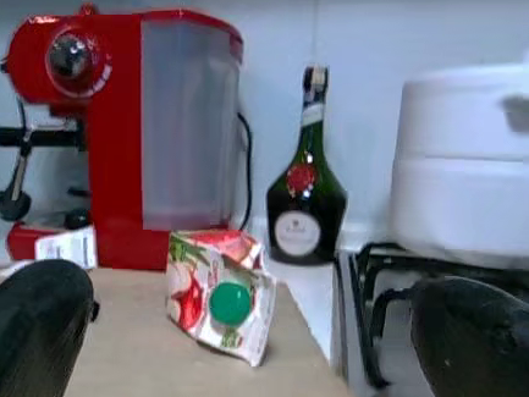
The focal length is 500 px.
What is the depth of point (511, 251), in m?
0.43
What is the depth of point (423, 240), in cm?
47.7
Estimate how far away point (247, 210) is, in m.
0.71
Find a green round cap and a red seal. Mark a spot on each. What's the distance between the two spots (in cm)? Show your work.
Green round cap: pixel (220, 296), depth ≈ 34.3 cm
Red seal: pixel (306, 175), depth ≈ 60.4 cm
Offset across the image ≈ 16.4 cm
Depth offset = 60.4 − 34.3 = 26.1 cm
Distance = √(offset across the image² + depth offset²) = √(16.4² + 26.1²) = 30.8 cm
